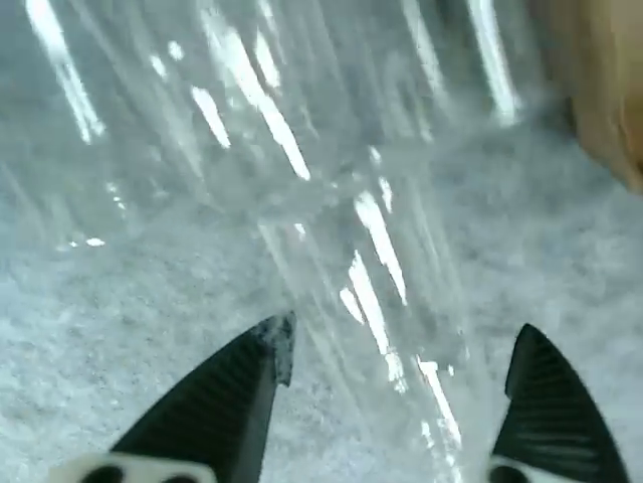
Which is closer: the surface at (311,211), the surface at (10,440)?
surface at (311,211)
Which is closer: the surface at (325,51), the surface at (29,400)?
surface at (325,51)
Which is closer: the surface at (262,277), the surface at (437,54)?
surface at (437,54)
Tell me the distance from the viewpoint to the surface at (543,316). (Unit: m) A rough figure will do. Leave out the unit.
0.14
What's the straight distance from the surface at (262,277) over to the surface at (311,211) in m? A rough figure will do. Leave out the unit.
0.03
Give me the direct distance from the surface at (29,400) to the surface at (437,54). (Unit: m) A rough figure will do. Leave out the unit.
0.21
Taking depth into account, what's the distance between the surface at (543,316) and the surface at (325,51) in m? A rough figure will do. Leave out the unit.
0.10
